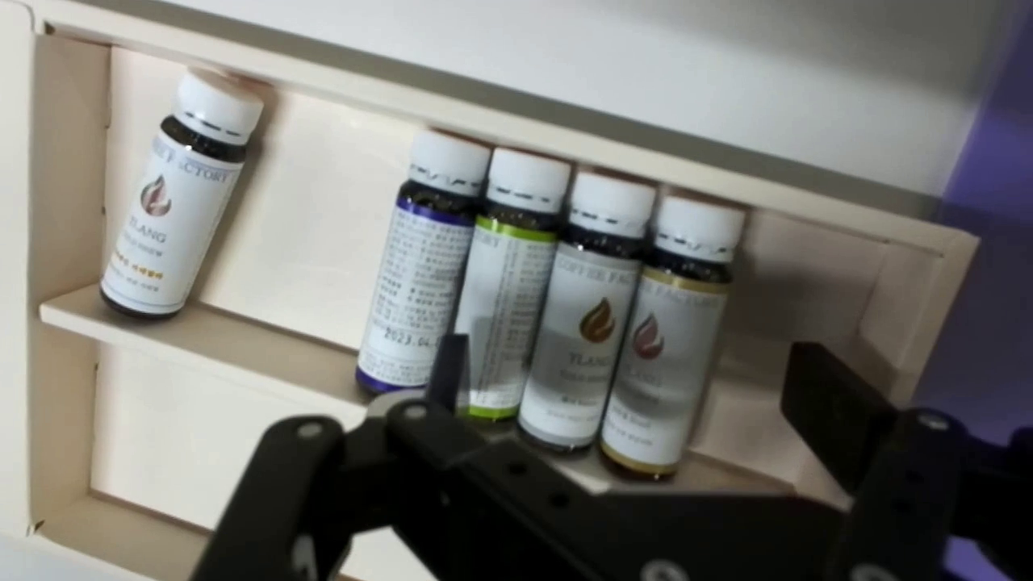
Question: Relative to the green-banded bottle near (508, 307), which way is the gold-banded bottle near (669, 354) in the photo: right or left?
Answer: right

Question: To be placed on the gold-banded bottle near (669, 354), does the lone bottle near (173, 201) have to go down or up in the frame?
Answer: down

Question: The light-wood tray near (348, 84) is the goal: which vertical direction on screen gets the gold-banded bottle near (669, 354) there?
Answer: up

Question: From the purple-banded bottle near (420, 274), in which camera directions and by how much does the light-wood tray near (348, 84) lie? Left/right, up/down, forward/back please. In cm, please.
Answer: left: 1.9, up: 5.3 and back: 0.5

